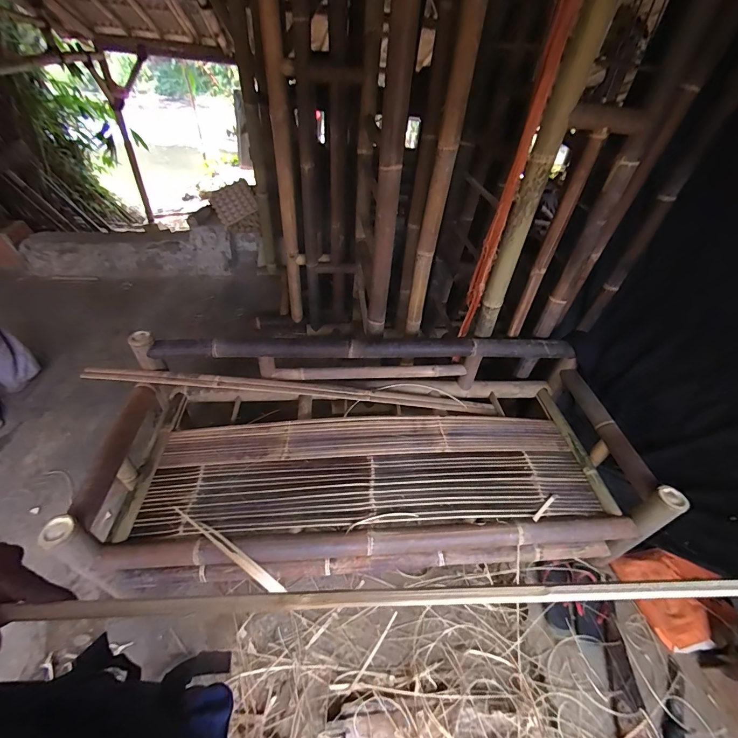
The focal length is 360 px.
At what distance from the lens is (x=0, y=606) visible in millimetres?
298

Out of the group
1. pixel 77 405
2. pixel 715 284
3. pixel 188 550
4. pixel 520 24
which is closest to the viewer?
pixel 188 550

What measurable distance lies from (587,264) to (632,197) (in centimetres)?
21.9

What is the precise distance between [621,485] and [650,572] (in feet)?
1.172

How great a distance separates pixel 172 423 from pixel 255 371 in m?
0.350

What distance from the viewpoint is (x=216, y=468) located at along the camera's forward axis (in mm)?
1195

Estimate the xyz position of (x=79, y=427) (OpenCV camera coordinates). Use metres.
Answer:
(-1.277, 0.261, 1.605)

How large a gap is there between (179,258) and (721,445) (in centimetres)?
302.1

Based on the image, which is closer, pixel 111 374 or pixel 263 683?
pixel 263 683

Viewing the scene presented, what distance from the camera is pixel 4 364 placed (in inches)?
66.64

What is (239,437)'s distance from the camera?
1286 mm

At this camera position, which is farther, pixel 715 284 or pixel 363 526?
pixel 715 284

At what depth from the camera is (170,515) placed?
42.04 inches

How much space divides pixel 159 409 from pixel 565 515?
1675mm

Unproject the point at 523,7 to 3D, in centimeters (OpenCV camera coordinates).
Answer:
(48.2, -113.1, 113.5)

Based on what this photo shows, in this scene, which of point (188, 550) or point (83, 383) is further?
point (83, 383)

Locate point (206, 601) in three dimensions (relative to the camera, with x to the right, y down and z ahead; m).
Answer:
(-0.507, 0.725, 1.131)

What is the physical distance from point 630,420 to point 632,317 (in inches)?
18.04

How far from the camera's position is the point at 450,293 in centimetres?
198.9

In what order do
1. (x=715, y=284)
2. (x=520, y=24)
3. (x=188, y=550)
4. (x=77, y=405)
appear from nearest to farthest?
(x=188, y=550)
(x=520, y=24)
(x=715, y=284)
(x=77, y=405)

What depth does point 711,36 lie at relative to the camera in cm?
82.5

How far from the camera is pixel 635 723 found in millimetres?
989

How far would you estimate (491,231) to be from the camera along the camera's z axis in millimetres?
1127
